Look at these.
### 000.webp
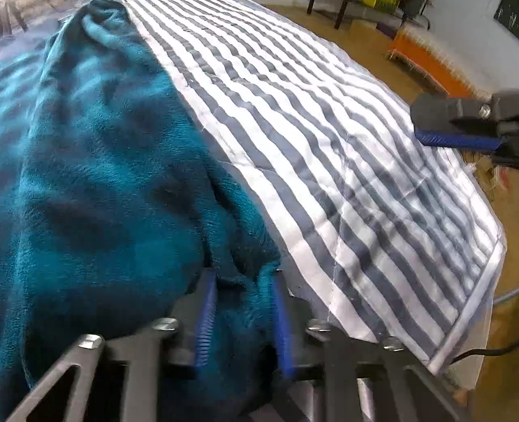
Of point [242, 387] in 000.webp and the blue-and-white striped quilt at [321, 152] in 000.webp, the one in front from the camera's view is point [242, 387] in 000.webp.
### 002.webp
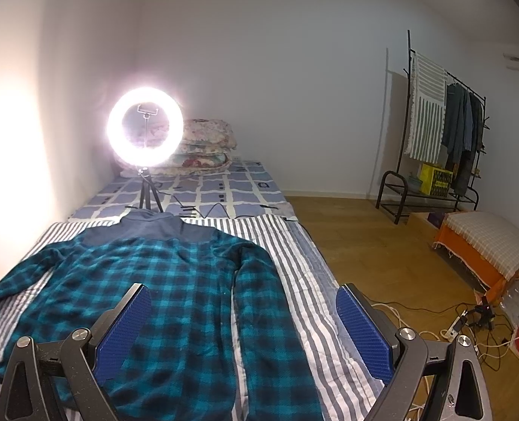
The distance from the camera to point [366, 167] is 87.0 inches.
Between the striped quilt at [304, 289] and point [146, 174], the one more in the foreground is the striped quilt at [304, 289].
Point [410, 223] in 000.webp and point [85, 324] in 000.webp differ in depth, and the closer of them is point [85, 324] in 000.webp.
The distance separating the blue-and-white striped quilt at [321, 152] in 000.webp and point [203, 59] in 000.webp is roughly 6.4 inches.
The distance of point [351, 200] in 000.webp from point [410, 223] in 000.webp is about 2.1 inches.
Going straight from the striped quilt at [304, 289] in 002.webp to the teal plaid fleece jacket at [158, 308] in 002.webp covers 13.0 inches.
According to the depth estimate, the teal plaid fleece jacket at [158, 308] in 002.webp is 16.4 inches from the camera.
